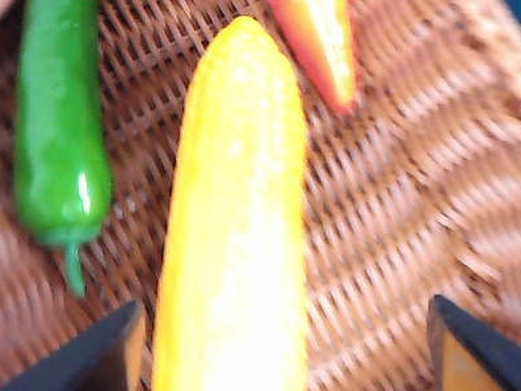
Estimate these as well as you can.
### For a viewer looking at a mirror reflection of this photo, which item sits on the right-hand side, the corn or the green pepper at pixel [57, 106]?
the green pepper

### Scanning the photo from top to bottom, which of the green pepper at pixel [57, 106] or the corn would you reach last?
the corn

### If the image is revealed gradually from the bottom up, which of the green pepper at pixel [57, 106] or the corn appears first?
the corn

### Imagine showing someone this image flipped left-to-right; which object would they see farther right, the corn or the green pepper at pixel [57, 106]?
the green pepper

